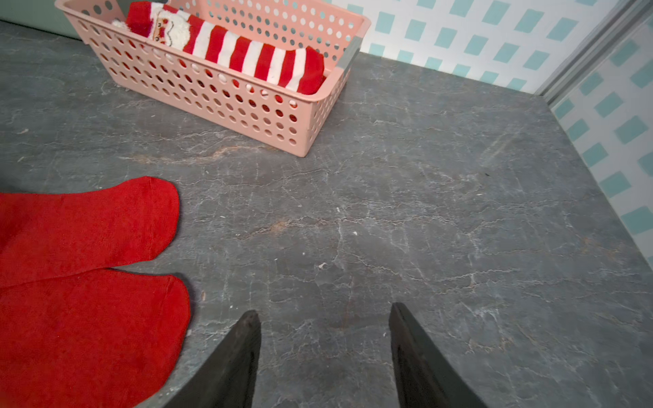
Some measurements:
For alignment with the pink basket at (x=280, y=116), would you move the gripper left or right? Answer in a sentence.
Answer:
With respect to the fingers, the pink basket is located on the left.
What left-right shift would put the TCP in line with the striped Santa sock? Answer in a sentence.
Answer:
The lateral offset of the striped Santa sock from the gripper fingertips is 0.04 metres to the left.
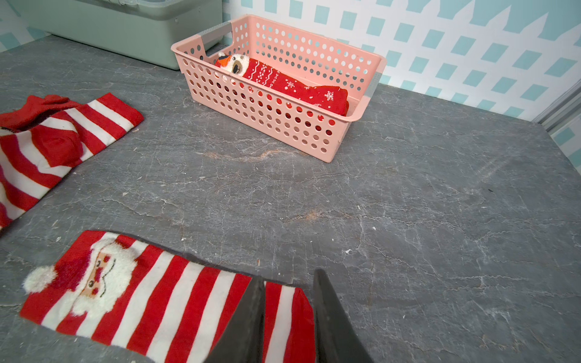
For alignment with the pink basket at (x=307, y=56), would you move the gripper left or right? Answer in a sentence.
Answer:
With respect to the fingers, the pink basket is located on the right.
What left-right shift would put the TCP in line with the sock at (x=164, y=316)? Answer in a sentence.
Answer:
The lateral offset of the sock at (x=164, y=316) from the gripper fingertips is 0.11 metres to the left.
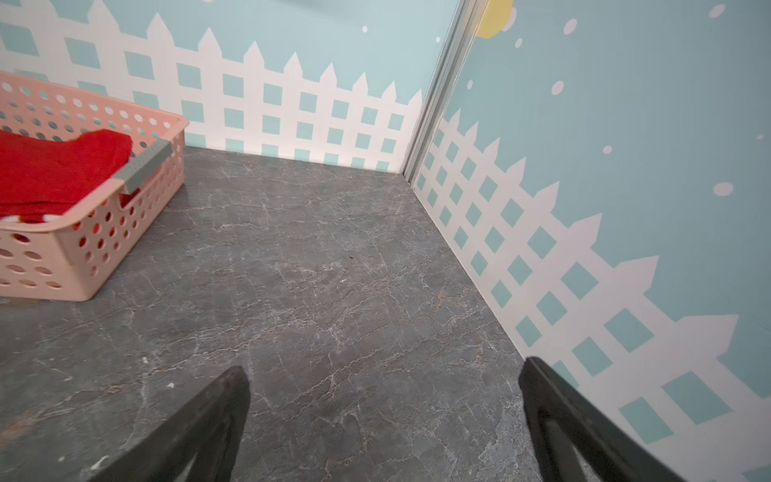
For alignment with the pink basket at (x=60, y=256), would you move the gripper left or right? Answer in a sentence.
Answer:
With respect to the fingers, the pink basket is located on the left.
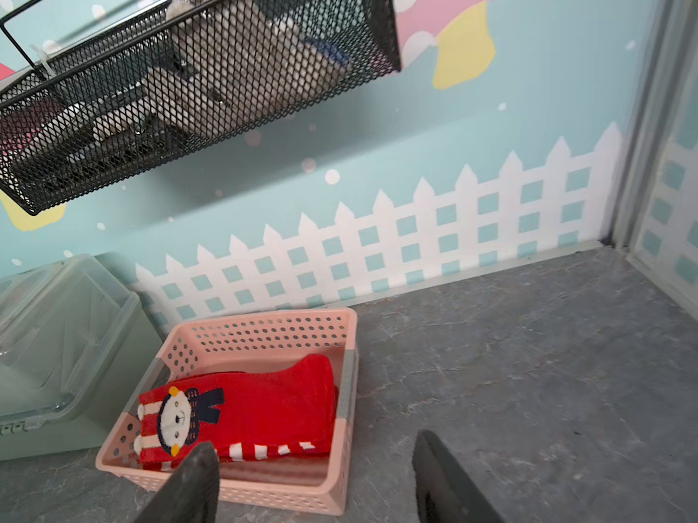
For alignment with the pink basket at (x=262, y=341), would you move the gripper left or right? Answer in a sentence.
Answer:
With respect to the fingers, the pink basket is located on the left.
